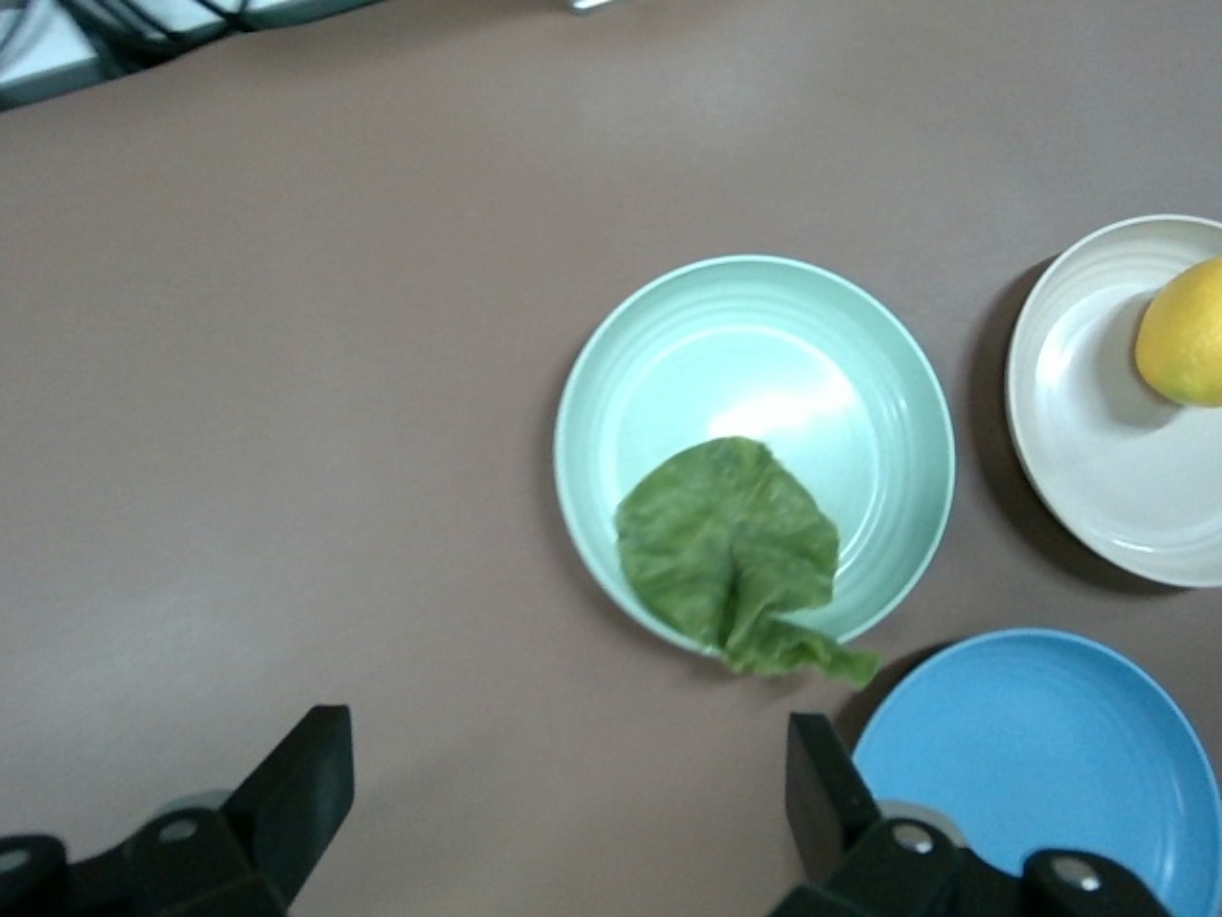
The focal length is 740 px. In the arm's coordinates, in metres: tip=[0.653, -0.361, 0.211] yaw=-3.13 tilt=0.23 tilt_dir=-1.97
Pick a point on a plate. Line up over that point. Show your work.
Plate: at (1121, 463)
Spot straight below the gripper: (560, 641)
Gap right in the image ≈ 0.309 m
Gap up in the image ≈ 0.086 m
Image right, in the arm's axes = (cos(yaw), sin(yaw)) = (cos(-3.13), sin(-3.13)) = (-1.000, -0.012)
Image up, in the arm's axes = (-sin(yaw), cos(yaw)) = (0.012, -1.000)
Move = gap right × image right + gap up × image up = 0.309 × (-1.000, -0.012) + 0.086 × (0.012, -1.000) = (-0.308, -0.090) m
Target = tip + move = (0.653, -0.361) + (-0.308, -0.090) = (0.345, -0.451) m
Distance to move = √((-0.308)² + (-0.090)²) = 0.321 m
Lined up to begin with (within 0.02 m)? 0.321 ≥ 0.02, so no
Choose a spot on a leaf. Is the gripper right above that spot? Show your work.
Leaf: at (728, 545)
Spot straight below the gripper: (560, 641)
Gap right in the image ≈ 0.085 m
Gap up in the image ≈ 0.046 m
Image right, in the arm's axes = (cos(yaw), sin(yaw)) = (cos(-3.13), sin(-3.13)) = (-1.000, -0.012)
Image up, in the arm's axes = (-sin(yaw), cos(yaw)) = (0.012, -1.000)
Move = gap right × image right + gap up × image up = 0.085 × (-1.000, -0.012) + 0.046 × (0.012, -1.000) = (-0.084, -0.047) m
Target = tip + move = (0.653, -0.361) + (-0.084, -0.047) = (0.569, -0.408) m
Distance to move = √((-0.084)² + (-0.047)²) = 0.096 m
Lined up (within 0.02 m)? 0.096 ≥ 0.02, so no
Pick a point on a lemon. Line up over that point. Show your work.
Lemon: at (1177, 352)
Spot straight below the gripper: (560, 641)
Gap right in the image ≈ 0.319 m
Gap up in the image ≈ 0.140 m
Image right, in the arm's axes = (cos(yaw), sin(yaw)) = (cos(-3.13), sin(-3.13)) = (-1.000, -0.012)
Image up, in the arm's axes = (-sin(yaw), cos(yaw)) = (0.012, -1.000)
Move = gap right × image right + gap up × image up = 0.319 × (-1.000, -0.012) + 0.140 × (0.012, -1.000) = (-0.317, -0.144) m
Target = tip + move = (0.653, -0.361) + (-0.317, -0.144) = (0.336, -0.505) m
Distance to move = √((-0.317)² + (-0.144)²) = 0.348 m
Lined up to begin with (within 0.02 m)? 0.348 ≥ 0.02, so no
